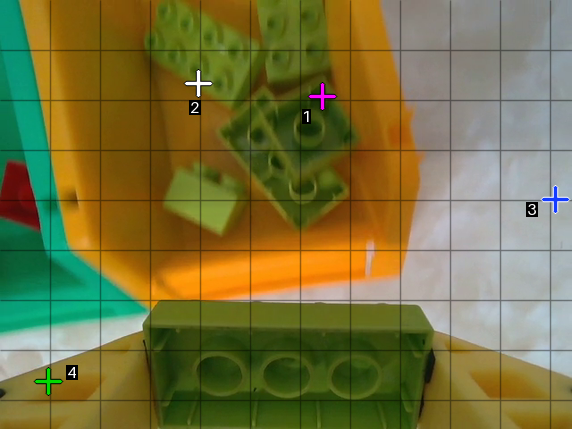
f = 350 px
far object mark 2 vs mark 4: mark 2
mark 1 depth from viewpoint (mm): 148
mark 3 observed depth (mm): 176
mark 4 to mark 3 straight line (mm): 217
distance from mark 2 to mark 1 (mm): 65
